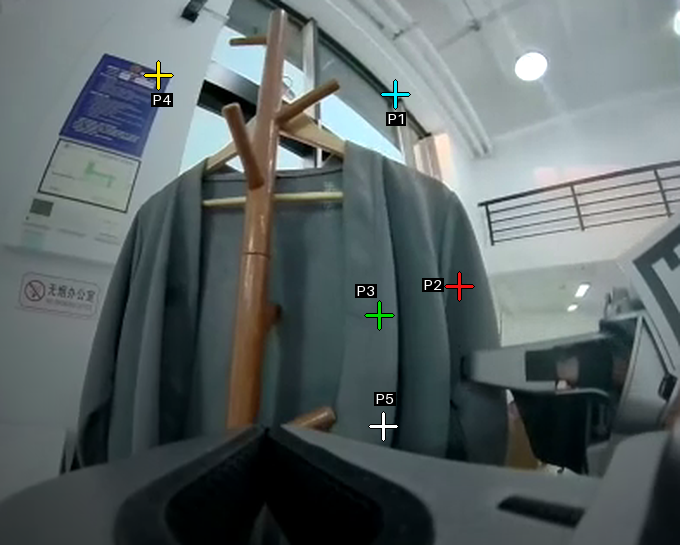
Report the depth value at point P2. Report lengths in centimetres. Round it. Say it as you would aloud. Twenty-seven centimetres.
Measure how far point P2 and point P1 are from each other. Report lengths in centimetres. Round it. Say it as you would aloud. Four hundred thirty-three centimetres.
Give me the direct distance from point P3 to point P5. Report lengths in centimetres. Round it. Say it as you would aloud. Ten centimetres.
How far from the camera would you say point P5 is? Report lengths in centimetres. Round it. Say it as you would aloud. Twenty-two centimetres.
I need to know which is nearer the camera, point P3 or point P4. Point P3.
